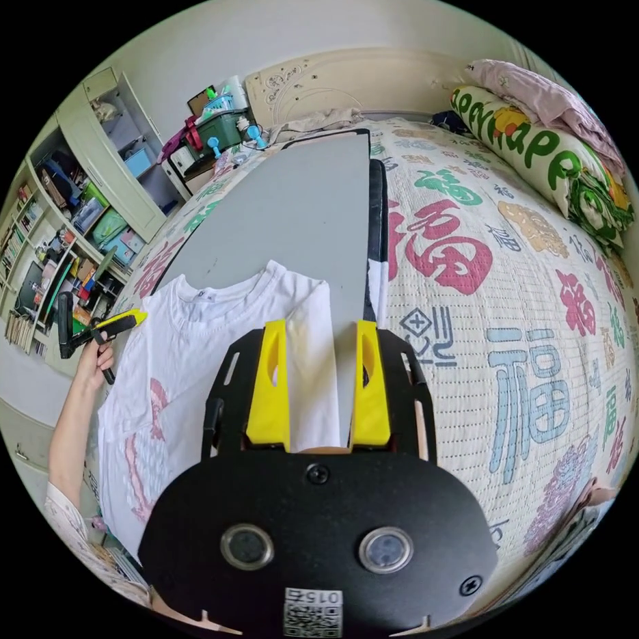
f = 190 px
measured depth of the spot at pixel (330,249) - 16.6 in.
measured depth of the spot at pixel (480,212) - 16.8 in.
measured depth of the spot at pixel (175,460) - 10.6 in.
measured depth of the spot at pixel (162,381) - 14.7 in.
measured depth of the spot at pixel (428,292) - 13.4 in.
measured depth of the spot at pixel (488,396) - 9.0 in.
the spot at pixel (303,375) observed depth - 11.8 in.
